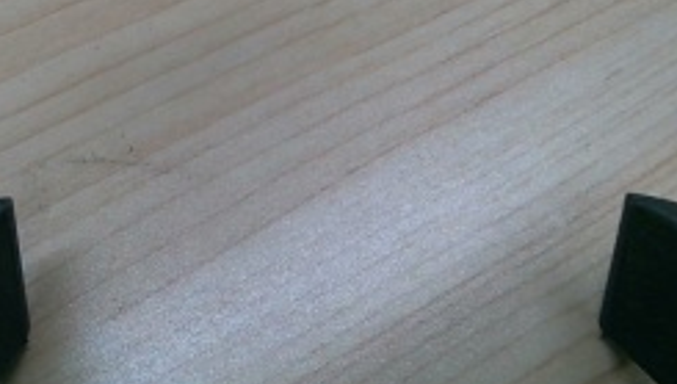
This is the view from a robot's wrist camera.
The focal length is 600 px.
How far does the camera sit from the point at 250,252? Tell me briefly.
The distance between the lens and the point at 250,252 is 12.7 cm.
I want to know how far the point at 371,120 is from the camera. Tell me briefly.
The depth of the point at 371,120 is 14.5 cm.
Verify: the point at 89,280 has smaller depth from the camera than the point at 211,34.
yes
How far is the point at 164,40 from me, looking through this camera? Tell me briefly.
The point at 164,40 is at a depth of 14.8 cm.
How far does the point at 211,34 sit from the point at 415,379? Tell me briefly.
The estimated distance from the point at 211,34 to the point at 415,379 is 9.5 cm.
